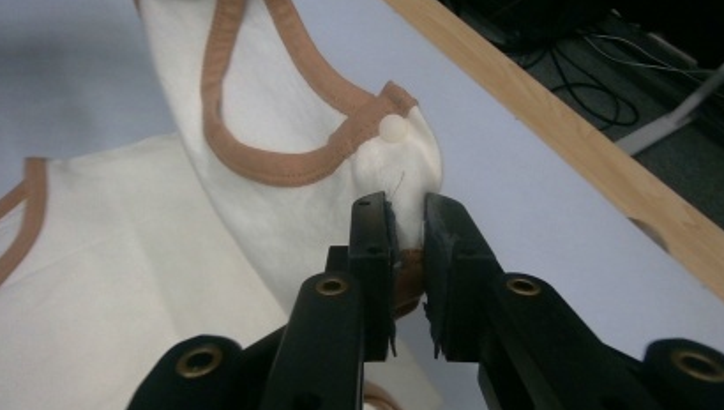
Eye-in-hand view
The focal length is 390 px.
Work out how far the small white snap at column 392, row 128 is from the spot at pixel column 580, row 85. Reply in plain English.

A string stretched from the small white snap at column 392, row 128 to the spot at pixel column 580, row 85 would measure 174.1 centimetres.

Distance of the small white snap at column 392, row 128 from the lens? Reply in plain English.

The small white snap at column 392, row 128 lies at roughly 9.8 centimetres from the camera.

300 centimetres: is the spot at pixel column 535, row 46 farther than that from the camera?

No

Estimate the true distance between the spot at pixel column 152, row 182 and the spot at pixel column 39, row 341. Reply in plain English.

The distance separating the spot at pixel column 152, row 182 and the spot at pixel column 39, row 341 is roughly 11.6 centimetres.

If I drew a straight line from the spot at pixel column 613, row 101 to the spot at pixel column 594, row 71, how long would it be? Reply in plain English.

The distance from the spot at pixel column 613, row 101 to the spot at pixel column 594, row 71 is 17.9 centimetres.

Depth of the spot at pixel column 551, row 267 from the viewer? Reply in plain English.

The distance from the camera to the spot at pixel column 551, row 267 is 28.2 centimetres.

